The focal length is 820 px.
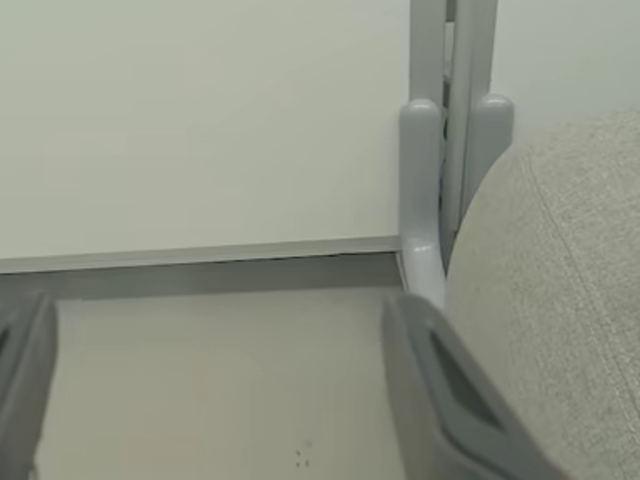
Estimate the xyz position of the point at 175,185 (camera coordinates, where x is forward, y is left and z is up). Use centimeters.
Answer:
(87.2, 15.6, 5.8)

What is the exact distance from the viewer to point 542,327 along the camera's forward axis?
0.434 meters

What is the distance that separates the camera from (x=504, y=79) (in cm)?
82.6

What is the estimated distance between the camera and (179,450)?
767 mm

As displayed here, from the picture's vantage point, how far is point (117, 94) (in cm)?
81.3

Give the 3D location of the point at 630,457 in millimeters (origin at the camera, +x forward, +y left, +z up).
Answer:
(345, -121, -86)

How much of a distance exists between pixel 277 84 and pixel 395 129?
5.08 inches

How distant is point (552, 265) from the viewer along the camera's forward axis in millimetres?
454

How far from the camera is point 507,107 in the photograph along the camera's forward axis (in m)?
0.832

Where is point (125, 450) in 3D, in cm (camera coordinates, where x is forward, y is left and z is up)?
(76.9, 18.6, -20.3)

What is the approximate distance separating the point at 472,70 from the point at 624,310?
46.3cm

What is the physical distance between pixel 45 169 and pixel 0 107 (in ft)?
0.268

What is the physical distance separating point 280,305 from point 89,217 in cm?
24.1

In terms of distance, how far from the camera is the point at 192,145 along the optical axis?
0.847 m

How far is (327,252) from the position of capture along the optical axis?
36.53 inches

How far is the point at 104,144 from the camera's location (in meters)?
0.841
